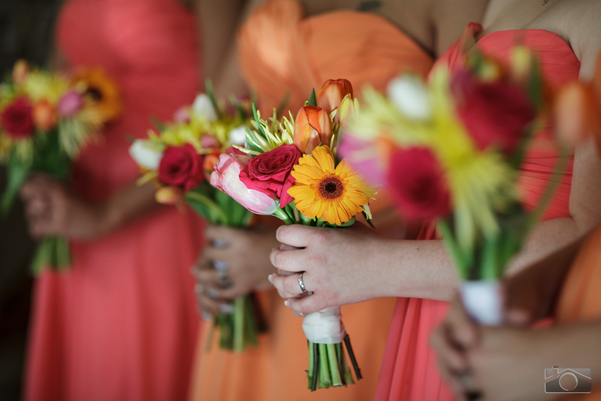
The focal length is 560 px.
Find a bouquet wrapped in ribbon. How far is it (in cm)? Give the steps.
Position in the image: (304, 197)
Edges: (291, 114), (331, 384)
Apparent size = √((331 − 291)² + (384 − 114)²) = 273 px
Physical size ≈ 29.1 cm
Distance = focal length × physical size / apparent size = 560 × 29.1 / 273 = 59.7 cm
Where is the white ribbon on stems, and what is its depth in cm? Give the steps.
Position in the image: (324, 326)
Edges: (302, 327), (344, 325)
Apparent size = √((344 − 302)² + (327 − 325)²) = 42 px
Physical size ≈ 5.0 cm
Distance = focal length × physical size / apparent size = 560 × 5.0 / 42 = 66.7 cm
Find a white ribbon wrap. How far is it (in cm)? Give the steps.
Position in the image: (484, 301)
Edges: (469, 281), (501, 324)
Apparent size = √((501 − 469)² + (324 − 281)²) = 54 px
Physical size ≈ 4.3 cm
Distance = focal length × physical size / apparent size = 560 × 4.3 / 54 = 44.6 cm
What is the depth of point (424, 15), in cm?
87.6
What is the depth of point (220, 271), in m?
0.857
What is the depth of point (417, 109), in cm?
41.3
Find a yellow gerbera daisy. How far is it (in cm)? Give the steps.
Position in the image: (328, 188)
Edges: (294, 166), (360, 210)
Apparent size = √((360 − 294)² + (210 − 166)²) = 79 px
Physical size ≈ 8.3 cm
Distance = focal length × physical size / apparent size = 560 × 8.3 / 79 = 58.8 cm
